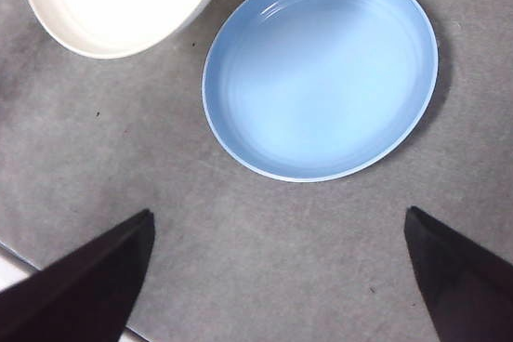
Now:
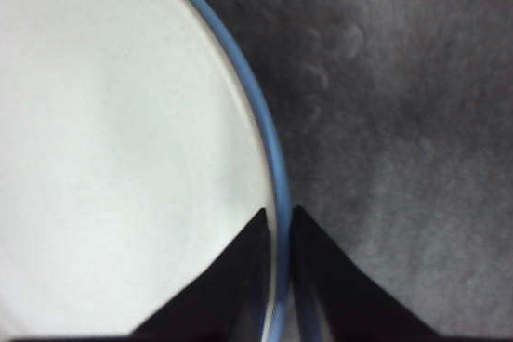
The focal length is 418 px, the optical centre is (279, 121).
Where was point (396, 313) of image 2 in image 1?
on the gripper
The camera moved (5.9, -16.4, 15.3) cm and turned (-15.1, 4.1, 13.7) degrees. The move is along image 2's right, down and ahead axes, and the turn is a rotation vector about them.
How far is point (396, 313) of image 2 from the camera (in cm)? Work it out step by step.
In image 1: it moves with the camera, so can't triangulate
Estimated depth ~ 7.1 cm
